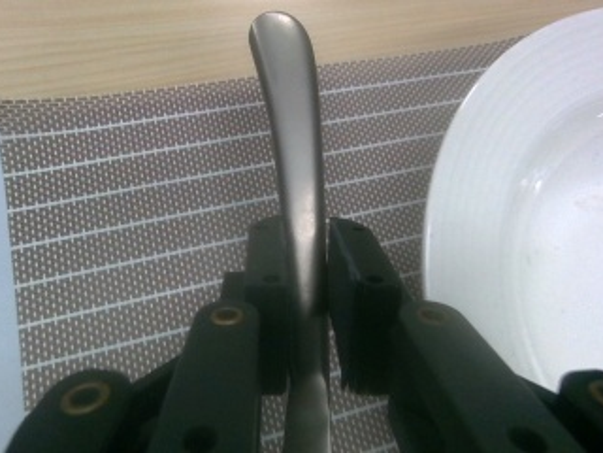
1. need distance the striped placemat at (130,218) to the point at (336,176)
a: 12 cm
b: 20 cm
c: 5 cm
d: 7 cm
d
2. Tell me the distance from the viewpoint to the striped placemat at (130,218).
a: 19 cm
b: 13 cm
b
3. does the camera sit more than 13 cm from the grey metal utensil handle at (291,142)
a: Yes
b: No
b
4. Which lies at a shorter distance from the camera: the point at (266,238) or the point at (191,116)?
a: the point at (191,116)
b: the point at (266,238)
b
